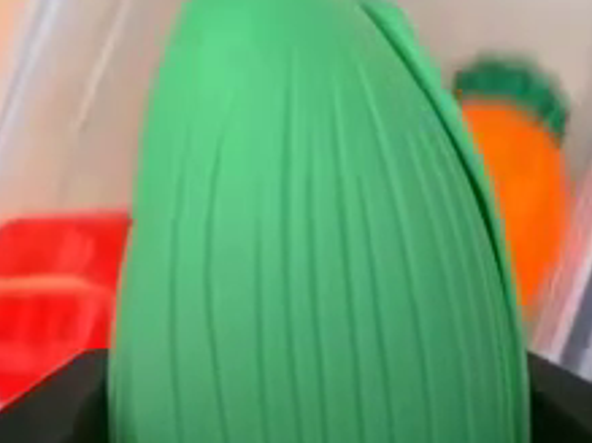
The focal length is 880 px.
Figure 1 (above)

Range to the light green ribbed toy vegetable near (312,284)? It's roughly 8cm from the lens.
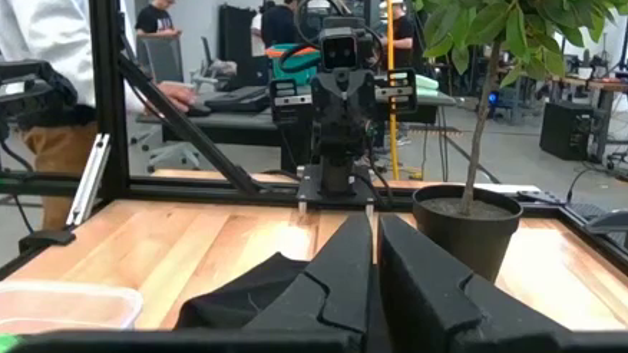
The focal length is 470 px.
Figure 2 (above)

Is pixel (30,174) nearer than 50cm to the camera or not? no
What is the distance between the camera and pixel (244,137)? Roughly 114cm.
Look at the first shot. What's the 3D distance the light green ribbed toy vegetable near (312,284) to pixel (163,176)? My estimate is 2cm.
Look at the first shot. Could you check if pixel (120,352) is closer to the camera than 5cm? no
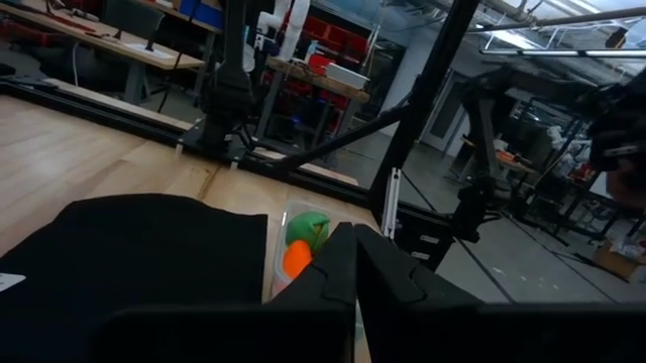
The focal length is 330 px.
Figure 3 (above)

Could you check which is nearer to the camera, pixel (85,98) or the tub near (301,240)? The nearer one is the tub near (301,240).
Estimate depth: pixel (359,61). The depth is 369cm.
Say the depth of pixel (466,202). It's roughly 80cm from the lens.
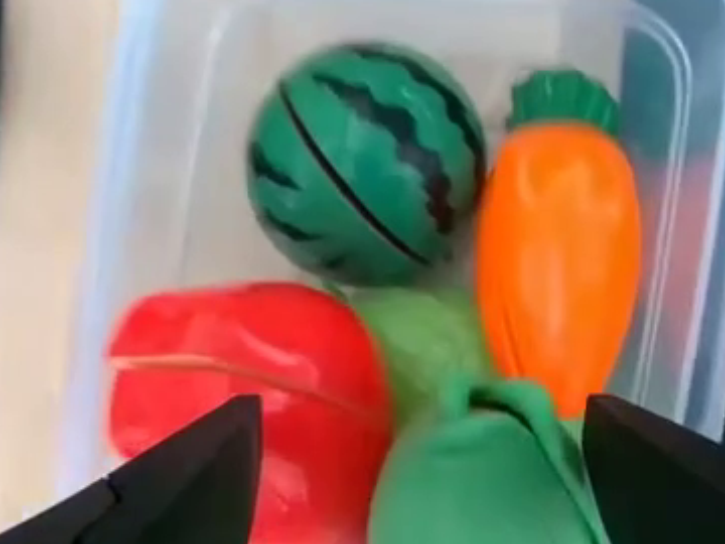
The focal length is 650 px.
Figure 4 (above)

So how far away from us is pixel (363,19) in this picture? The depth is 21cm.
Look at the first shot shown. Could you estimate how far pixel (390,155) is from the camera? Close to 8cm.
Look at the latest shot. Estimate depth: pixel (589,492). I'd say 10cm.
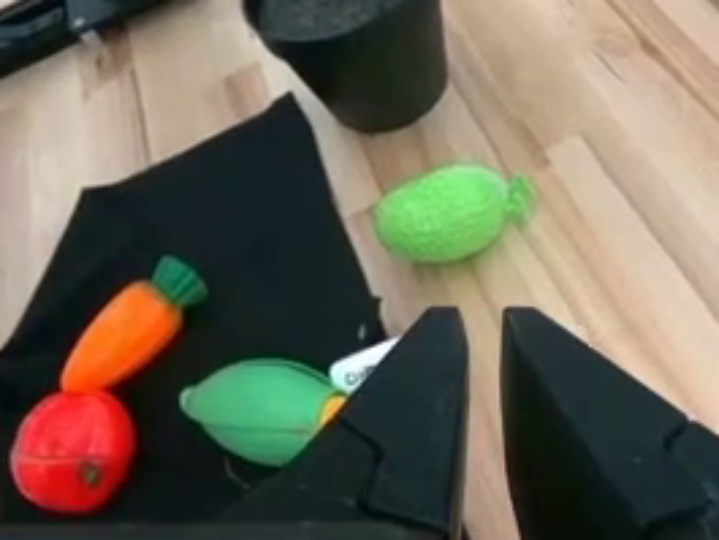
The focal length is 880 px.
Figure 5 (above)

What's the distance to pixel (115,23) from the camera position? About 72cm.
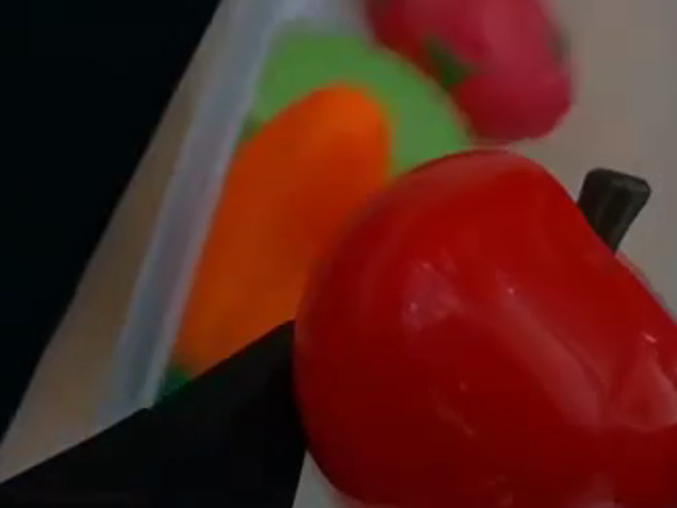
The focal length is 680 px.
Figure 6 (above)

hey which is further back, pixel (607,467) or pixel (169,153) Looks like pixel (169,153).
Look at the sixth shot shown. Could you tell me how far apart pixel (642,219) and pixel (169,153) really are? Looks like 19cm.
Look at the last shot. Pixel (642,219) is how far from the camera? The depth is 27cm.
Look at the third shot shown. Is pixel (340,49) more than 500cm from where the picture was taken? no
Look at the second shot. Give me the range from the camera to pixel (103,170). Approximately 74cm.
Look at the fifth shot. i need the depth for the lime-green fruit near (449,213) It's roughly 45cm from the lens.
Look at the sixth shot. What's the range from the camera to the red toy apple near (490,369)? 8cm, roughly.
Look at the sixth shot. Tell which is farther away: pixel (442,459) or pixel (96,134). Pixel (96,134).
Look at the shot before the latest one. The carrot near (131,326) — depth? 49cm from the camera.
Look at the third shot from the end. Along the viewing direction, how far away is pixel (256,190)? Roughly 14cm.
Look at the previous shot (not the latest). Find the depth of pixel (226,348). 49cm, roughly.
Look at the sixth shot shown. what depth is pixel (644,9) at 27cm.
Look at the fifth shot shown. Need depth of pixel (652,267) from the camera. Somewhere near 44cm.
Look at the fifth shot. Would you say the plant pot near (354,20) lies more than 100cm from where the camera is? no
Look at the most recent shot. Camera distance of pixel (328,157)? I'd estimate 17cm.
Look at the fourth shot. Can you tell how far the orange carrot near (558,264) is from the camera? It's about 12cm away.
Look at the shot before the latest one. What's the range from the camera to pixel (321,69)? 50cm, roughly.
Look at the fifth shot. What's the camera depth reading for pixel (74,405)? It's roughly 45cm from the lens.
